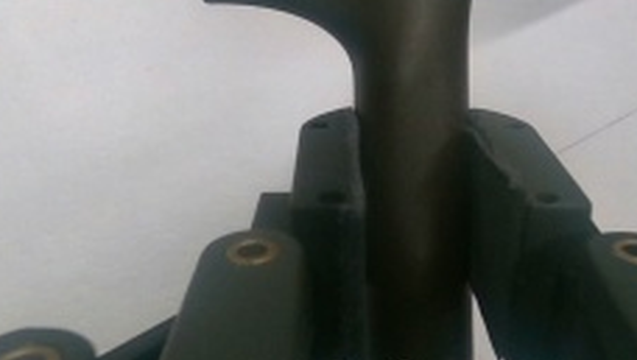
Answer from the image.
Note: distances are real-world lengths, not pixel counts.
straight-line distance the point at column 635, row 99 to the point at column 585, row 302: 9.8 inches.
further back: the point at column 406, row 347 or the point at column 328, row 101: The point at column 328, row 101.
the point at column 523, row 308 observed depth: 3.3 inches.
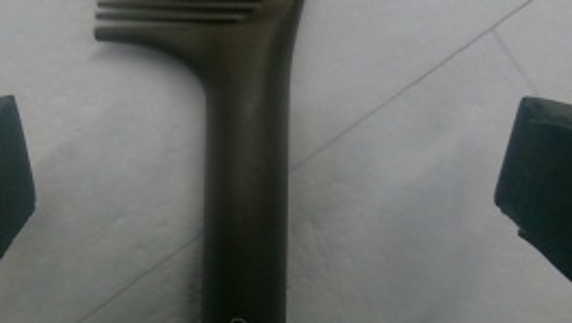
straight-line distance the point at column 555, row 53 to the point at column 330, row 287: 3.3 inches.
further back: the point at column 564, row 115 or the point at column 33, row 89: The point at column 33, row 89.
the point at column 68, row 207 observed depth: 4.3 inches.
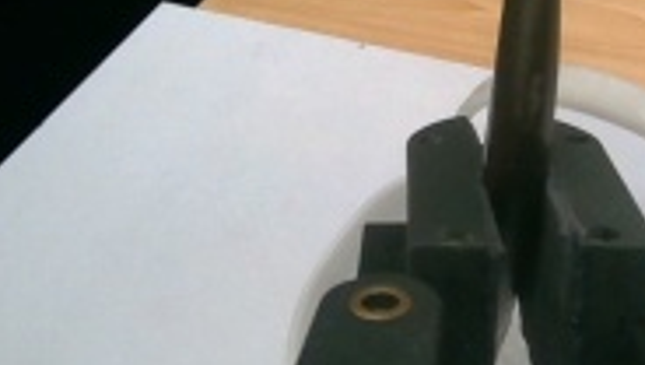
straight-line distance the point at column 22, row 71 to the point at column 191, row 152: 31.8 inches.
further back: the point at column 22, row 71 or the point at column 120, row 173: The point at column 22, row 71.
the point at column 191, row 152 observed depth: 17.5 inches.
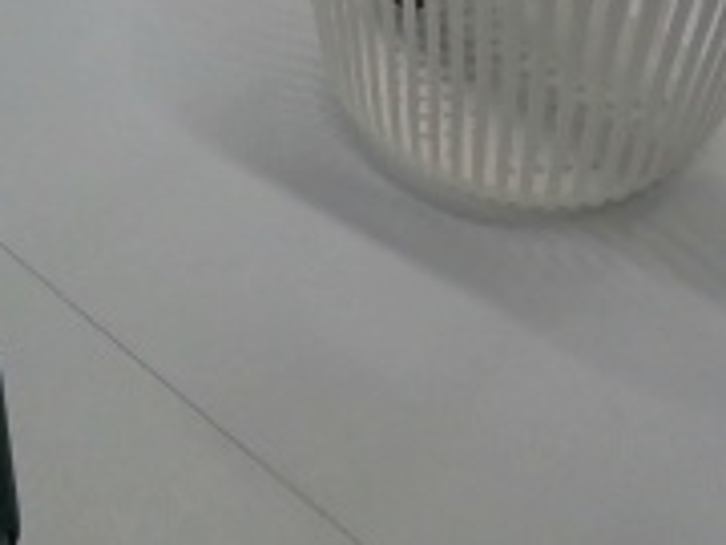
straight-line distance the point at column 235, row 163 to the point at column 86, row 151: 2.0 inches.
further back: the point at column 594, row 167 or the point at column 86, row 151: The point at column 86, row 151.
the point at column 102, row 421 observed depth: 9.0 inches.
